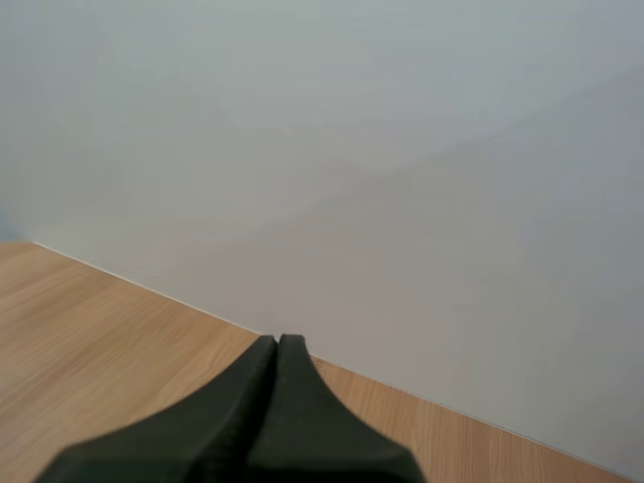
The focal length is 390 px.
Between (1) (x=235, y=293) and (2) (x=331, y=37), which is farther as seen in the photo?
(1) (x=235, y=293)

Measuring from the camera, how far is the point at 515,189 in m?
0.343

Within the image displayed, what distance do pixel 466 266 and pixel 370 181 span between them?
127 millimetres

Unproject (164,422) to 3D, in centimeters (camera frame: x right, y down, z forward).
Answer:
(-2.6, 2.8, 6.2)

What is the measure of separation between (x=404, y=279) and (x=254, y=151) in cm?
21.1

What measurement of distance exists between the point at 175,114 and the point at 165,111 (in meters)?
0.014

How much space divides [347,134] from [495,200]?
0.494ft

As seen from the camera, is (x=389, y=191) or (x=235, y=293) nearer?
(x=389, y=191)

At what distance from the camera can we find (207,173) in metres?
0.451

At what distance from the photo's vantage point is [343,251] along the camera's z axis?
0.428 meters

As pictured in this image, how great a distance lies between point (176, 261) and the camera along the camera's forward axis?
52.8 cm

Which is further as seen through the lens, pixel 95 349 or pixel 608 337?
pixel 95 349

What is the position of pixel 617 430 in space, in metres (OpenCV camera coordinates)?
(0.300, 0.190, 0.397)

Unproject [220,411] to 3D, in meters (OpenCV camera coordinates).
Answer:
(-0.018, 0.029, 0.068)

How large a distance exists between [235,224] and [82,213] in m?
0.263

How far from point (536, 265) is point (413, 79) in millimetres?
204

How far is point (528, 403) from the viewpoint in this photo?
0.421 metres

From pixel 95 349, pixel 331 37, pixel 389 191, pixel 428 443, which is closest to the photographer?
pixel 331 37

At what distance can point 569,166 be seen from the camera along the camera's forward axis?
0.321 m

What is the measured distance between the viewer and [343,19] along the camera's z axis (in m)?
0.337

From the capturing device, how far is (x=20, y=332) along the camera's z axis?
0.459 m

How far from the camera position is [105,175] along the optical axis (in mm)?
510

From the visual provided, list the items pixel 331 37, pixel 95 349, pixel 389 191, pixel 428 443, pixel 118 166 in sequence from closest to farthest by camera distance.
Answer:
pixel 331 37 → pixel 389 191 → pixel 428 443 → pixel 95 349 → pixel 118 166
